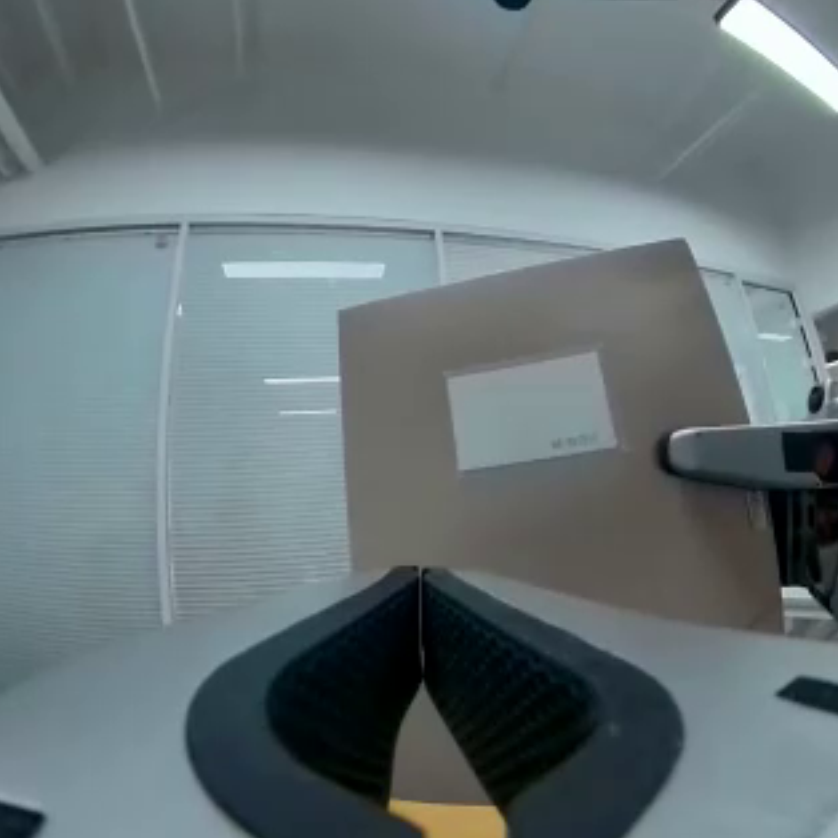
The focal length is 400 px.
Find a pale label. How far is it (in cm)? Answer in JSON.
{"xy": [532, 409], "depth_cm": 21.8}
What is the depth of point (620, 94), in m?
2.31
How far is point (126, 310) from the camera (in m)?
1.39
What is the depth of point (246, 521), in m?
1.32
